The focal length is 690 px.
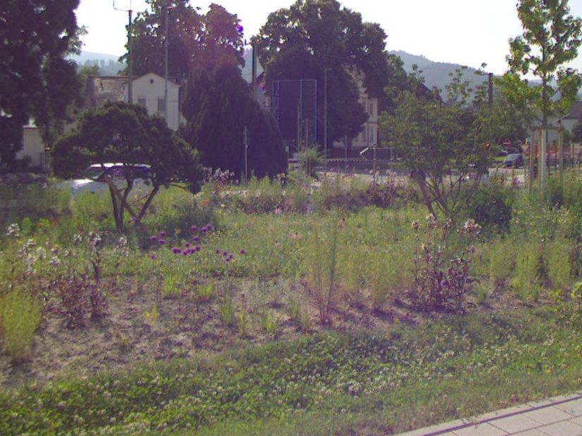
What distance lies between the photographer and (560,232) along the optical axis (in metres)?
9.27

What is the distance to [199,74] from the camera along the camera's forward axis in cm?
4453

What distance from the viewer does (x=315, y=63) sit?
249 ft

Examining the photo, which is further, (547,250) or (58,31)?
(58,31)

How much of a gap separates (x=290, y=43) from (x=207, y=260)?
69.4 meters

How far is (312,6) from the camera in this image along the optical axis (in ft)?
246

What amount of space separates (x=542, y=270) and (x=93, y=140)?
24.0 ft

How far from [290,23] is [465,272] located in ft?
237

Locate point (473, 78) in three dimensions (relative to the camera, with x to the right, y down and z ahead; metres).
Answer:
(3.19, -2.36, 12.01)

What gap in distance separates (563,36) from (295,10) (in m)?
63.1

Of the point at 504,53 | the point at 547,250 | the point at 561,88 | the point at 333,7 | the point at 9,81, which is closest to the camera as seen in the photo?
the point at 547,250

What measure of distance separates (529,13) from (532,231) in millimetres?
9150

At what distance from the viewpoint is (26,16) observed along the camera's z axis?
111 feet

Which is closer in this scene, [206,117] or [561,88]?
[561,88]

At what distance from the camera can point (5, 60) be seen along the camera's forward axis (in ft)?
121

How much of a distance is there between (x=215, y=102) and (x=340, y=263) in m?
37.0

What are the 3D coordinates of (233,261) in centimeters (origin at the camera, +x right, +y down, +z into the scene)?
(-67, 47, 817)

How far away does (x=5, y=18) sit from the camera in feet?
108

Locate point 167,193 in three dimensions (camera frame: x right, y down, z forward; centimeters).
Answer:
(-273, -54, 1535)

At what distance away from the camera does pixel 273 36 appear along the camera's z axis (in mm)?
77081

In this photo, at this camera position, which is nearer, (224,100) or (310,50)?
(224,100)

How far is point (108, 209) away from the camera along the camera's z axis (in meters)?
13.7

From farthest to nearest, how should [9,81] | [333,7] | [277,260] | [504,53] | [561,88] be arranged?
[333,7] → [9,81] → [504,53] → [561,88] → [277,260]
